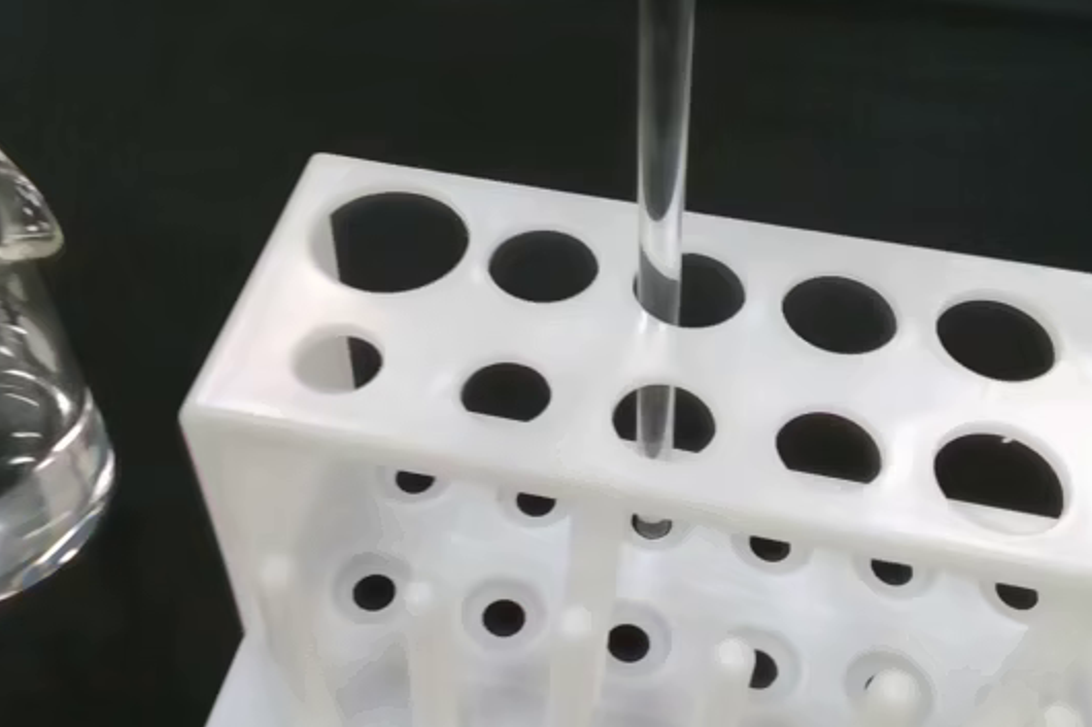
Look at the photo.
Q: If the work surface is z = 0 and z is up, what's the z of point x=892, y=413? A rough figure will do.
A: It's 9 centimeters up.
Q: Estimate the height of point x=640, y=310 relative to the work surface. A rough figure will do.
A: Its height is 9 centimeters.
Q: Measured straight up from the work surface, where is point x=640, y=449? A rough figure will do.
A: It's 8 centimeters up.
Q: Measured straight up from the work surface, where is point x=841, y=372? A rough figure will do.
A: Its height is 9 centimeters.
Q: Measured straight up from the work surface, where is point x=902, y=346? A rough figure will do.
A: Its height is 9 centimeters.
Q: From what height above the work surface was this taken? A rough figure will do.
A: The camera is at 26 centimeters.
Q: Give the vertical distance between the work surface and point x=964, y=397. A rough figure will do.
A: Its height is 9 centimeters.
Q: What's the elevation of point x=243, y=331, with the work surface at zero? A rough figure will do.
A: It's 9 centimeters up.
